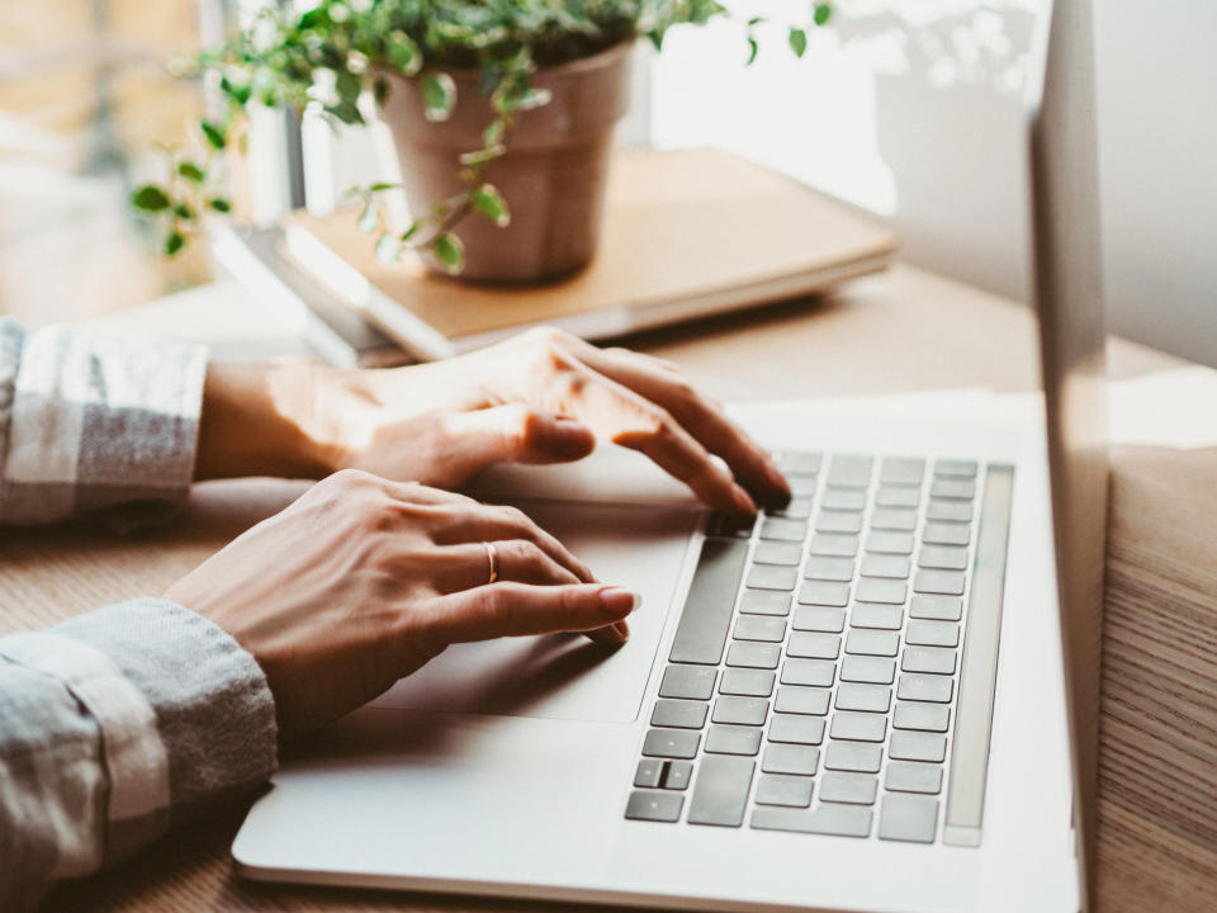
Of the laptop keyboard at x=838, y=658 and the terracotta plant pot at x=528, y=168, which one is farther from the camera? The terracotta plant pot is further away.
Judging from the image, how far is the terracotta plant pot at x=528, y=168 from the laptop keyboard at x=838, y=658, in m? Best guess: 0.280 m.
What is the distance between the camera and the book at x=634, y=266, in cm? It's roughly 89.1 cm from the lens.
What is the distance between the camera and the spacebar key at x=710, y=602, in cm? I'd say 68.3 cm.
